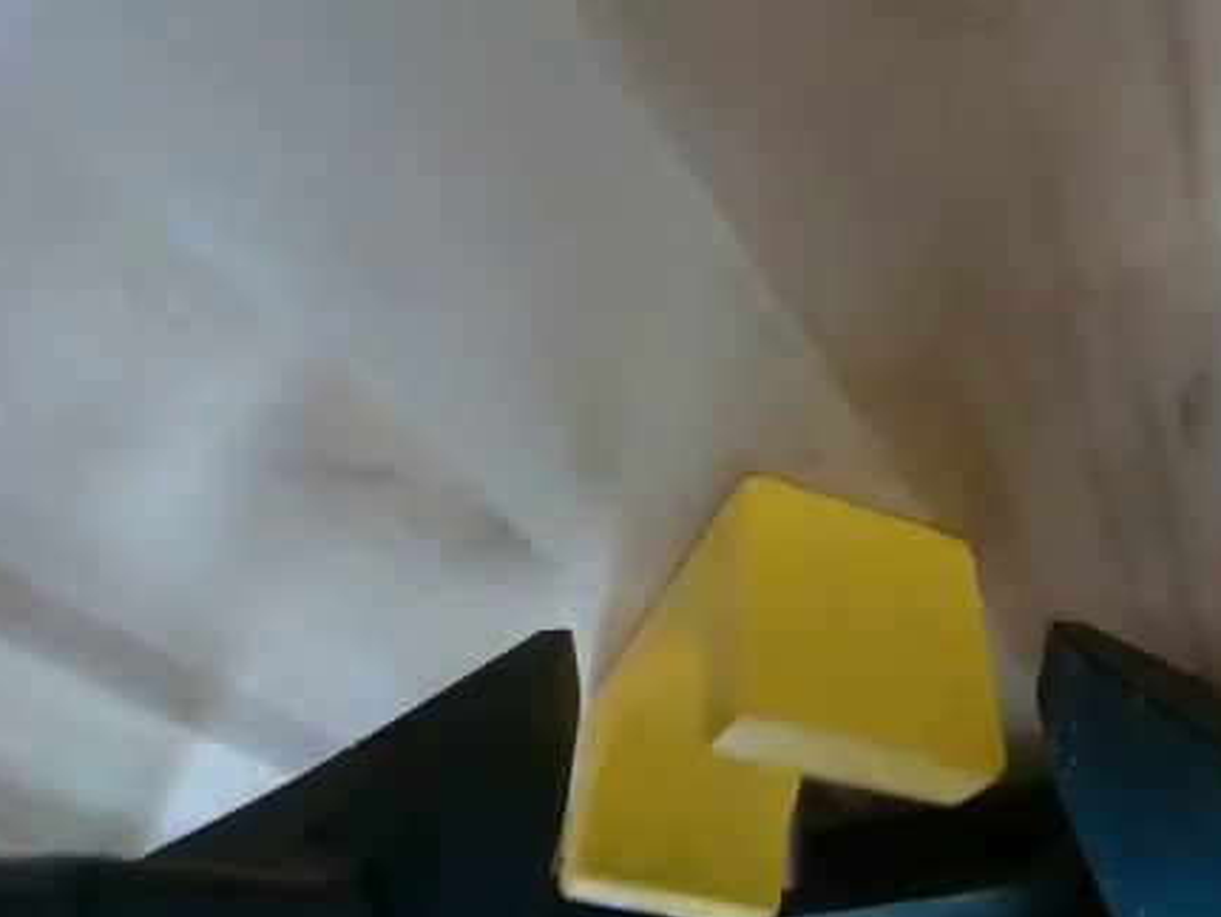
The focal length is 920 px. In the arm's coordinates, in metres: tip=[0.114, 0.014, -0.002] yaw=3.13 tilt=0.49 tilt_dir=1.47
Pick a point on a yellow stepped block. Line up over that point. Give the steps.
Yellow stepped block: at (782, 691)
Spot straight below the gripper: (805, 569)
Gap right in the picture ~ -0.004 m
Gap up in the picture ~ 0.016 m (as if seen from straight overhead; perspective puts the point's pixel below the landing spot)
Picture right, in the arm's axes = (cos(yaw), sin(yaw)) = (cos(3.13), sin(3.13)) = (-1.000, 0.012)
Picture up, in the arm's axes = (-sin(yaw), cos(yaw)) = (-0.012, -1.000)
Move = gap right * picture right + gap up * picture up = -0.004 * (-1.000, 0.012) + 0.016 * (-0.012, -1.000) = (0.004, -0.016) m
Target = tip + move = (0.114, 0.014) + (0.004, -0.016) = (0.118, -0.002) m
Distance to move = sqrt(0.004**2 + (-0.016)**2) = 0.016 m
Already lined up (within 0.02 m)? 0.016 < 0.02, so yes
